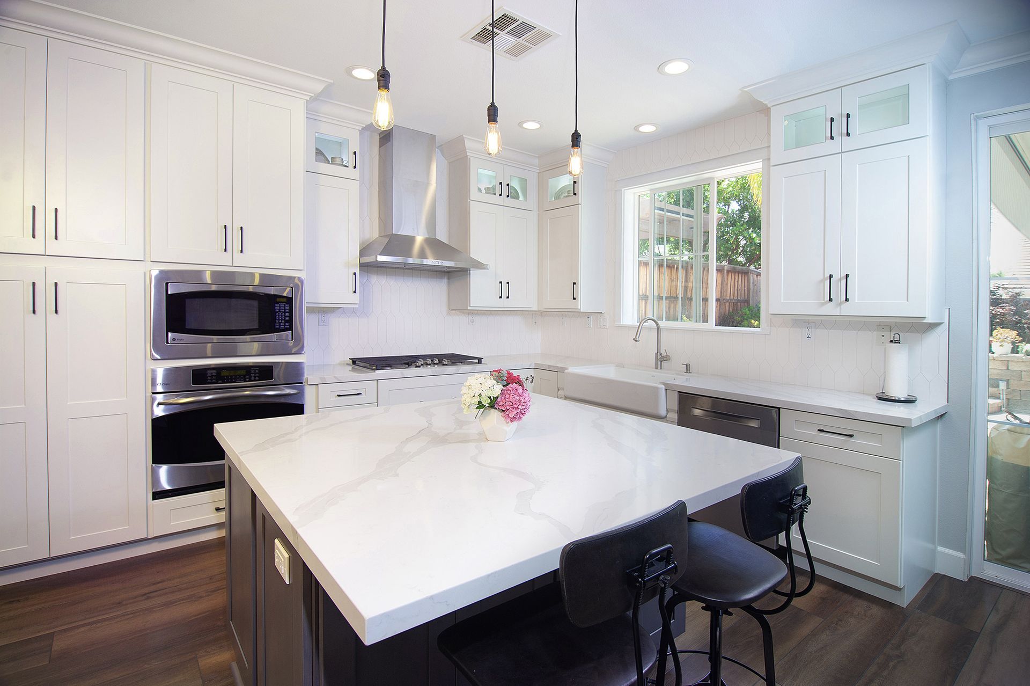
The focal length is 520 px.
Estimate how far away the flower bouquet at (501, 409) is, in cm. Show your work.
Edge pixels: (461, 402), (531, 402)
Actual span: about 23.8 cm
Span in the image = 531 - 461 = 70 px
Depth = focal length * actual span / span in the image = 520 * 23.8 / 70 = 176.8 cm
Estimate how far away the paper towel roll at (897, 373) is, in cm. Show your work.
Edge pixels: (896, 342), (895, 397)
Actual span: about 27.8 cm
Span in the image = sqrt((896 - 895)^2 + (397 - 342)^2) = 55 px
Depth = focal length * actual span / span in the image = 520 * 27.8 / 55 = 262.8 cm
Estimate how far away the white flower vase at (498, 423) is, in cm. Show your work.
Edge pixels: (479, 422), (518, 422)
Actual span: about 13.6 cm
Span in the image = 518 - 479 = 39 px
Depth = focal length * actual span / span in the image = 520 * 13.6 / 39 = 181.3 cm
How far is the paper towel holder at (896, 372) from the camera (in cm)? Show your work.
Edge pixels: (899, 333), (891, 401)
Actual span: about 34.9 cm
Span in the image = sqrt((899 - 891)^2 + (401 - 333)^2) = 68 px
Depth = focal length * actual span / span in the image = 520 * 34.9 / 68 = 266.9 cm
